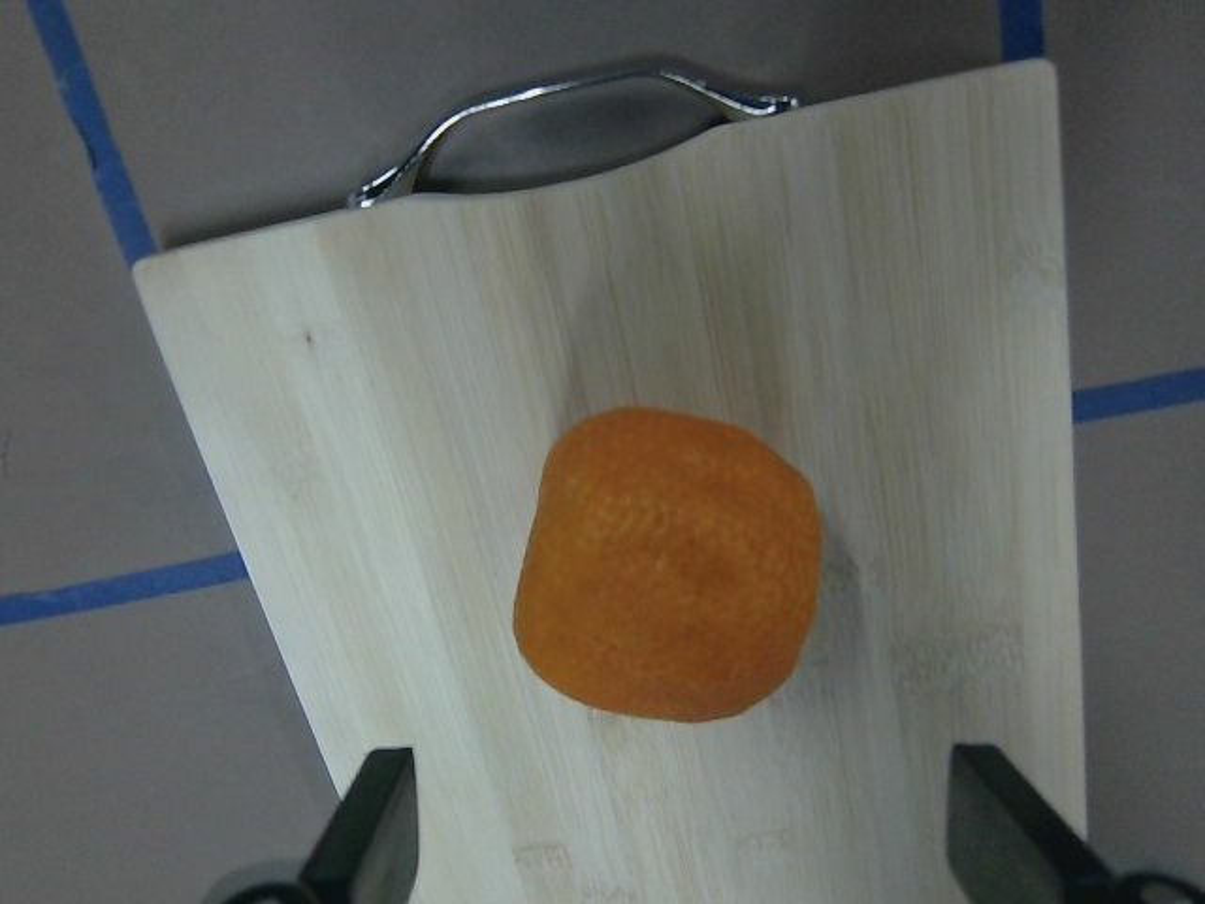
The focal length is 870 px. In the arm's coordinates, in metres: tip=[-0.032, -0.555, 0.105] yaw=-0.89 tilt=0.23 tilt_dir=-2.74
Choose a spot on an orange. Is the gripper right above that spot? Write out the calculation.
Orange: at (671, 575)
Going straight down, the gripper lands at: (674, 681)
Gap right in the image ≈ 0.000 m
Gap up in the image ≈ 0.023 m
Image right, in the arm's axes = (cos(yaw), sin(yaw)) = (cos(-0.89), sin(-0.89)) = (0.629, -0.777)
Image up, in the arm's axes = (-sin(yaw), cos(yaw)) = (0.777, 0.629)
Move = gap right × image right + gap up × image up = 0.000 × (0.629, -0.777) + 0.023 × (0.777, 0.629) = (0.018, 0.014) m
Goal = tip + move = (-0.032, -0.555) + (0.018, 0.014) = (-0.014, -0.541) m
Length of the move = √(0.018² + 0.014²) = 0.023 m
Lined up (within 0.02 m)? 0.023 ≥ 0.02, so no
